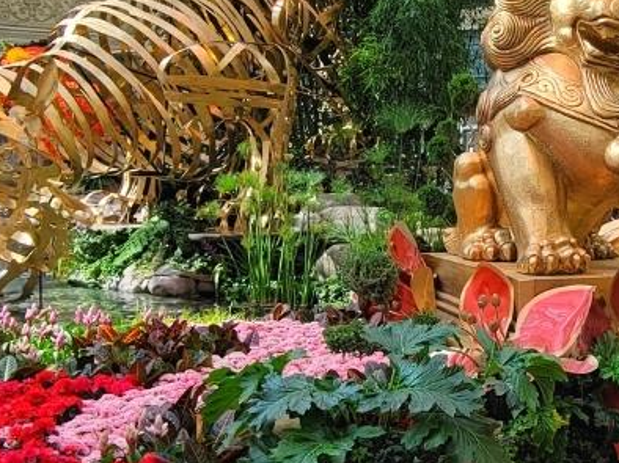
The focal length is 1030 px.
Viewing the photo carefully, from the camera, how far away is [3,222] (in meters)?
5.81

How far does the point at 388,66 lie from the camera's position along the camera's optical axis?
337 inches

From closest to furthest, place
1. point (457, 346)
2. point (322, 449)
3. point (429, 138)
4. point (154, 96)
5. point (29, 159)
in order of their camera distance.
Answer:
point (322, 449) → point (457, 346) → point (29, 159) → point (154, 96) → point (429, 138)

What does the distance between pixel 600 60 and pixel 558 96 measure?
0.72 feet

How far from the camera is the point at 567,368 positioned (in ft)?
9.91

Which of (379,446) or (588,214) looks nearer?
(379,446)

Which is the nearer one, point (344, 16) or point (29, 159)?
point (29, 159)

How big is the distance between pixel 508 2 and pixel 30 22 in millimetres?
15554

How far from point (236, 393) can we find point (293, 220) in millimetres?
4902

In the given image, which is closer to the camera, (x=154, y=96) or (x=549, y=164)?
(x=549, y=164)

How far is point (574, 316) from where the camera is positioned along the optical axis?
10.6 ft

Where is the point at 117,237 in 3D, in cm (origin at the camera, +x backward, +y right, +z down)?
(-961, -178, 6)

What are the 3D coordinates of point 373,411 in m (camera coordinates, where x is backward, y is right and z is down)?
(-2.66, 0.17, 0.47)

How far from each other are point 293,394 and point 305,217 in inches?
199

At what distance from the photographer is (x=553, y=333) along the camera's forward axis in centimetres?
326

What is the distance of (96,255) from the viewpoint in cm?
954

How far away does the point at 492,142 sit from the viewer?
3.84m

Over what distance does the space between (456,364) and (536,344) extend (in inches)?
25.7

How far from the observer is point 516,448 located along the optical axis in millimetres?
2908

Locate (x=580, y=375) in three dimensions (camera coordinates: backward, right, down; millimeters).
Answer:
(-3155, 841, 448)

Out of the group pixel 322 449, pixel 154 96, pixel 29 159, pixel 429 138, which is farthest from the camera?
pixel 429 138

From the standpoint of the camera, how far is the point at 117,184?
11484mm

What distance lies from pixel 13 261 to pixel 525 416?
4.00 m
